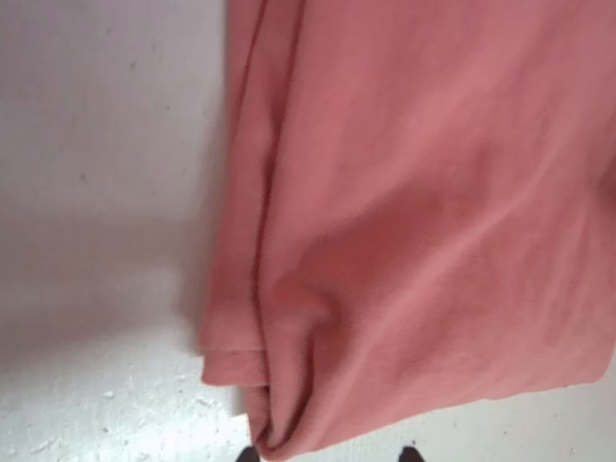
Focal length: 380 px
the spot at [587, 278] vs the spot at [123, 48] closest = the spot at [123, 48]
camera-to-spot at [172, 269] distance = 0.12 meters
depth of the spot at [105, 232] = 0.11 meters
